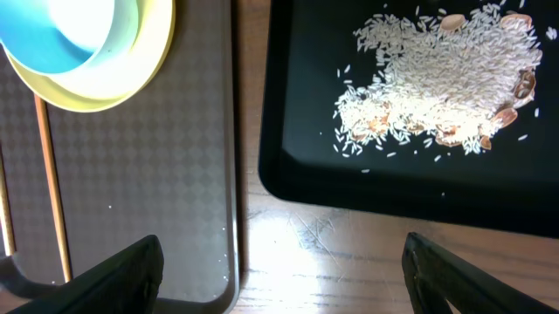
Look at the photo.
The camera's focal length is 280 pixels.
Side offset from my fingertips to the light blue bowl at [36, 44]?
0.220 metres left.
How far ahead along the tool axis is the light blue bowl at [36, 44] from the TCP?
0.201 metres.
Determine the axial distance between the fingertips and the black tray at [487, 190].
0.123 metres.
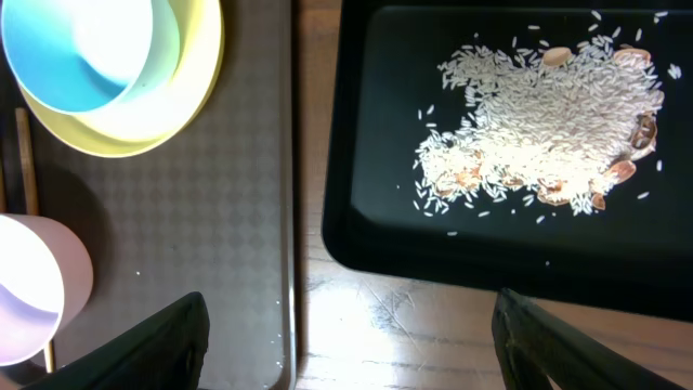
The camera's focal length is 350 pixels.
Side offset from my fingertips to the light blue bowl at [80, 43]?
0.213 metres left.
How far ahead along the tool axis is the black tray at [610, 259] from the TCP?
0.118 metres.
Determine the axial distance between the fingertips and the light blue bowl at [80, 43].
0.232 metres.
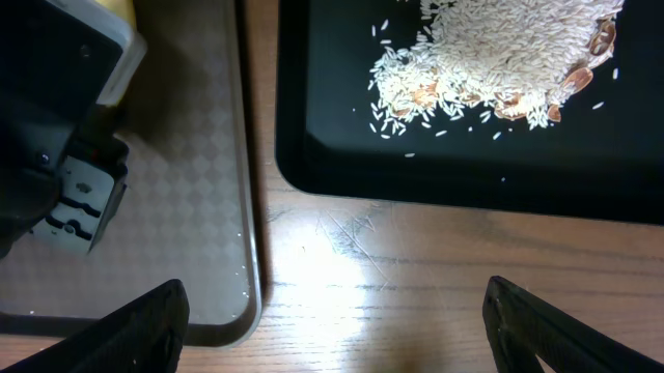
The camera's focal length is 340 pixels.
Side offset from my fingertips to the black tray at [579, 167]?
0.164 metres right.
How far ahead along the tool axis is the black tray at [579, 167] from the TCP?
0.134 metres.
